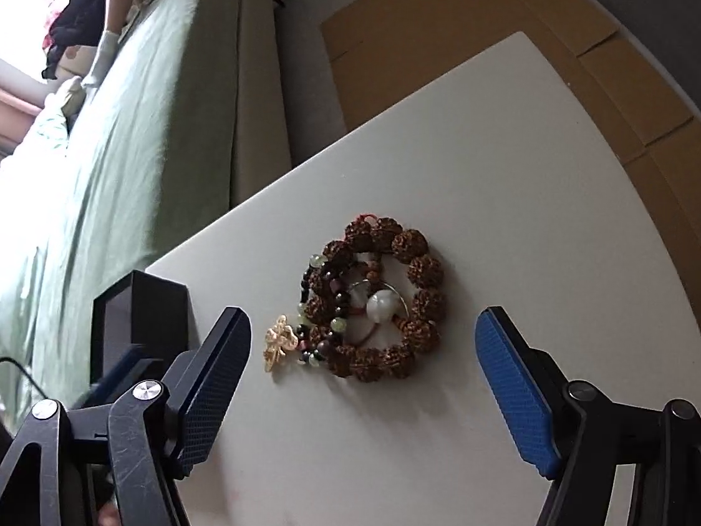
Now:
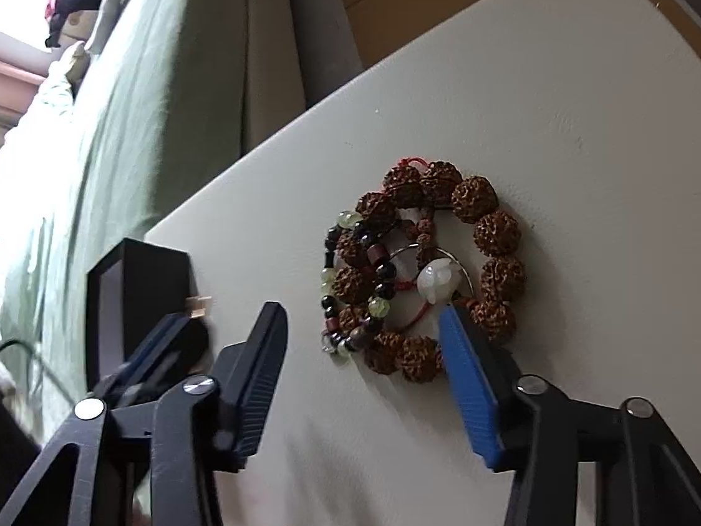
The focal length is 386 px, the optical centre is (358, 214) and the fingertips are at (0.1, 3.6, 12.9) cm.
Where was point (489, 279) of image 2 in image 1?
[416, 304]
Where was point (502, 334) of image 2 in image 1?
[426, 343]
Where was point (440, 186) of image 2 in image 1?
[384, 236]
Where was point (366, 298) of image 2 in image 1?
[329, 319]
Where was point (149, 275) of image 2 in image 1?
[154, 304]
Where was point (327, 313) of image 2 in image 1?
[300, 337]
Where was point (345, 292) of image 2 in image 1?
[313, 315]
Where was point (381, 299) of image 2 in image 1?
[340, 319]
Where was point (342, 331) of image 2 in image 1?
[311, 346]
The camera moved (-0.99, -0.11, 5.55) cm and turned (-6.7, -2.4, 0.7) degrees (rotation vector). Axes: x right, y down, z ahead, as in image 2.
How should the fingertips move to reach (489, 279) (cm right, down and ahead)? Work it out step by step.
Match in image 1: (416, 304)
Lens distortion: small
Without the rotation = (416, 304) rotated by (6.7, 2.4, -0.7) degrees = (432, 257)
Disparity in x = 432 − 489 = -57 px
Pixels from centre = 432 − 358 = 74 px
Depth = (focal length × move right − pixels from centre × move ahead) ÷ disparity = (386 × (-0.99) − 74 × 5.55) ÷ (-57) = (-382.14 − 410.7) ÷ (-57) = -792.84 ÷ (-57) = 13.9 cm
Right of the camera ≈ 5.0 cm
Down from the camera ≈ 2.5 cm
From the fingertips = (right, down, depth) − fingertips = (5.0, 2.5, 13.9) − (0.1, 3.6, 12.9) = (4.9, -1.1, 1.0) cm
Between the fingers? maybe
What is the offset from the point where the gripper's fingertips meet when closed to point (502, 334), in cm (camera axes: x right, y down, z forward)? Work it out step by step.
Match in image 1: (426, 343)
Lens distortion: too large to triangulate
Estimated depth ≈ 12.6 cm
Right of the camera ≈ 5.2 cm
Down from the camera ≈ 4.3 cm
From the fingertips = (right, down, depth) − fingertips = (5.2, 4.3, 12.6) − (0.1, 3.6, 12.9) = (5.1, 0.7, -0.3) cm
Between the fingers? no
